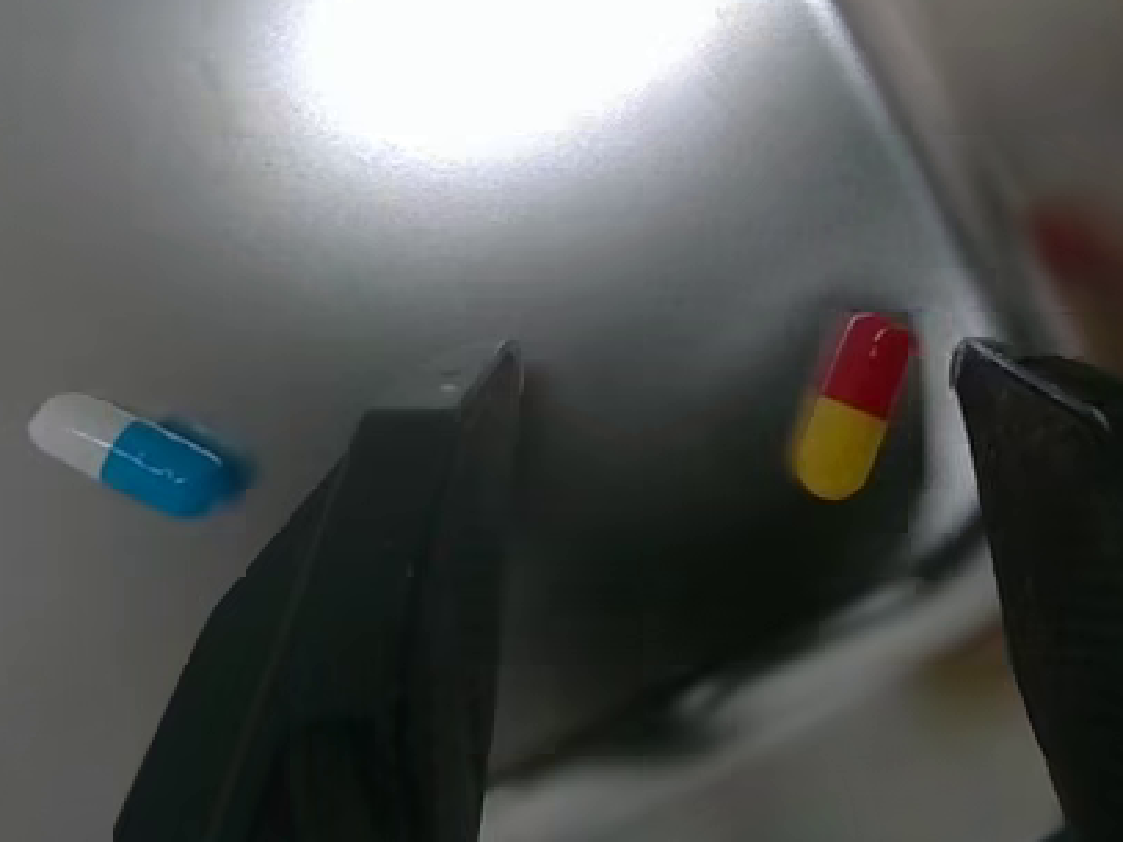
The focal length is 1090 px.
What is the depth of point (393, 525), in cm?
6.9
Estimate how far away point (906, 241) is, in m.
0.116
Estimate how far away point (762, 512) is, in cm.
11.5
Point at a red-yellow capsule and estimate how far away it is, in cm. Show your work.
Position in the image: (842, 432)
Edge pixels: (816, 496), (887, 319)
Size in pixels = sqrt((887 - 816)**2 + (496 - 319)**2) = 191 px
Actual size ~ 2.0 cm
Distance from the camera = focal length * actual size / size in pixels = 1090 * 2.0 / 191 = 11.4 cm
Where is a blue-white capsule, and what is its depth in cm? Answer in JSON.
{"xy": [166, 473], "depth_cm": 11.3}
